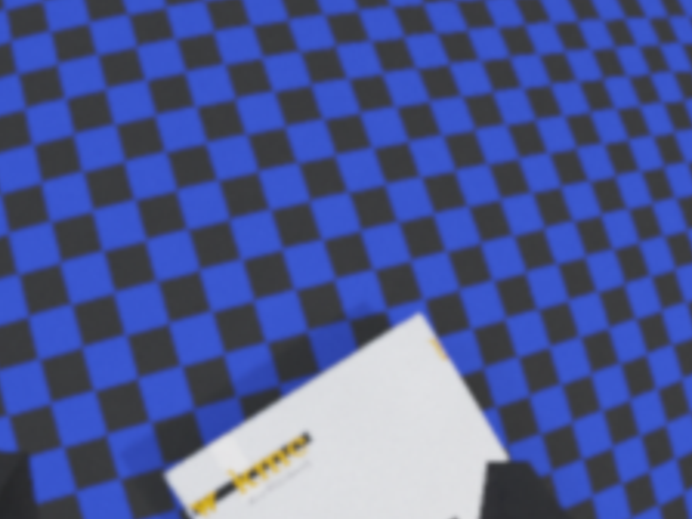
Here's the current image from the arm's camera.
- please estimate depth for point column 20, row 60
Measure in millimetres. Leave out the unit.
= 405
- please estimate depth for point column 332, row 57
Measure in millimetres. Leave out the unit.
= 457
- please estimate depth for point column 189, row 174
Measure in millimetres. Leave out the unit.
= 413
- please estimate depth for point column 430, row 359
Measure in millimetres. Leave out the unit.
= 393
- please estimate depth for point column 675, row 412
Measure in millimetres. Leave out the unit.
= 460
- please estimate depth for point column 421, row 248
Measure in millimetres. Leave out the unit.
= 439
